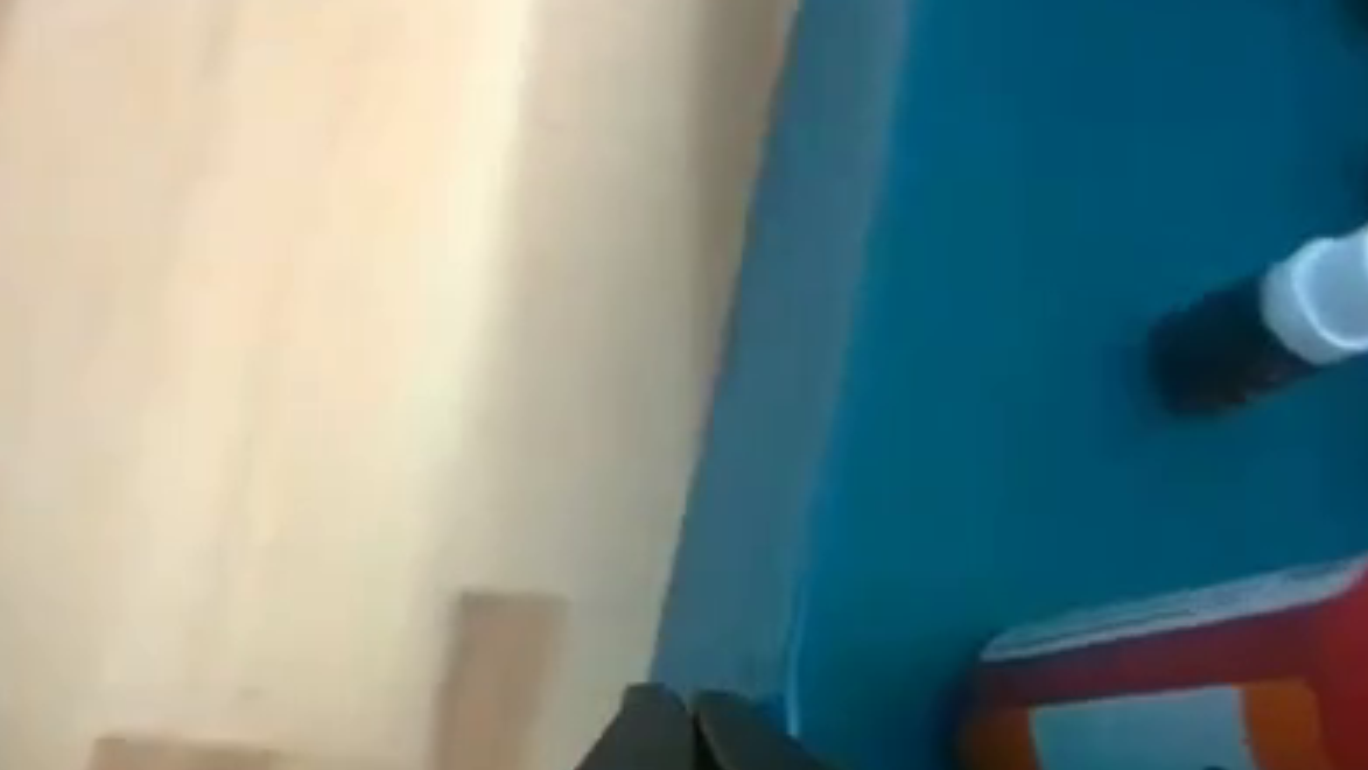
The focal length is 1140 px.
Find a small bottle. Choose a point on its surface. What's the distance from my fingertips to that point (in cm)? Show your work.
Where the fingertips would meet: at (684, 728), depth: about 10.9 cm
Small bottle: at (1310, 316), depth: about 16.1 cm
Forward = object depth - fingertip depth = 16.1 - 10.9 = 5.2 cm
Right of the fingertips: about 9.5 cm
Down from the fingertips: about -5.0 cm
Distance = sqrt(forward^2 + right^2 + down^2) = sqrt(5.2^2 + 9.5^2 + (-5.0)^2) = 11.9 cm
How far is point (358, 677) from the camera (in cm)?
15.5
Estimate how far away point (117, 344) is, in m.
0.158
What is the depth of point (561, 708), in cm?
16.1
